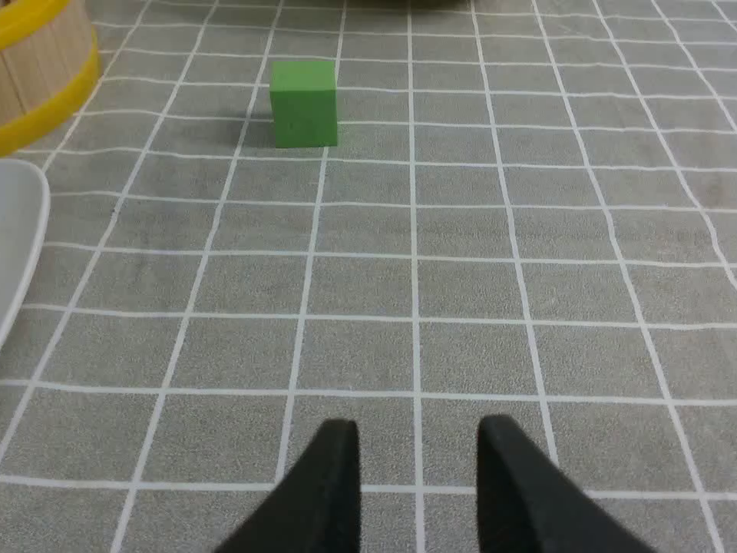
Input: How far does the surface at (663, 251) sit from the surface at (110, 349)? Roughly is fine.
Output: About 25 cm.
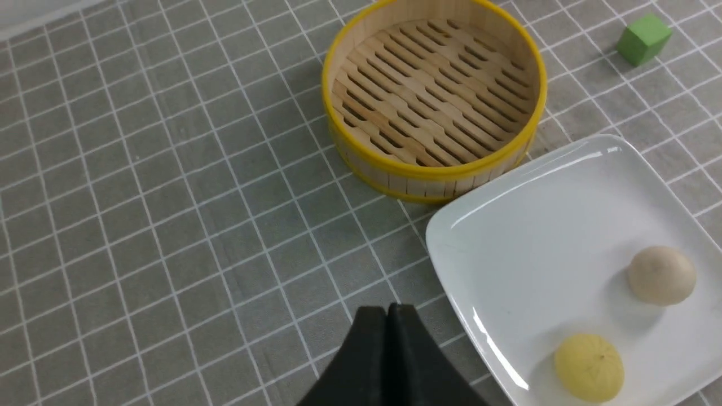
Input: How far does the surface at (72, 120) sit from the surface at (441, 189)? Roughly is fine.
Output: About 44 cm.
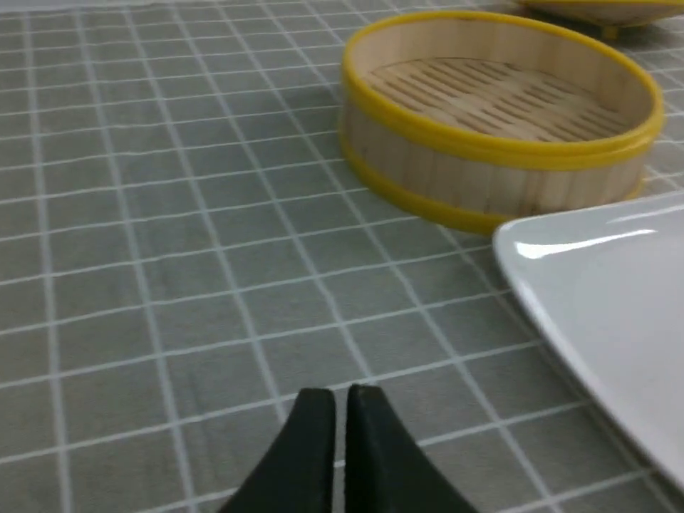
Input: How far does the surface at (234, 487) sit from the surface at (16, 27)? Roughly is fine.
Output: About 55 cm.
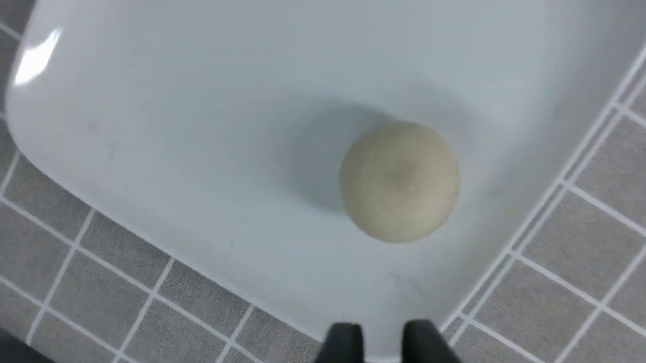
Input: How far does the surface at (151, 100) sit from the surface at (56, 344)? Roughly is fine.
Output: About 15 cm.
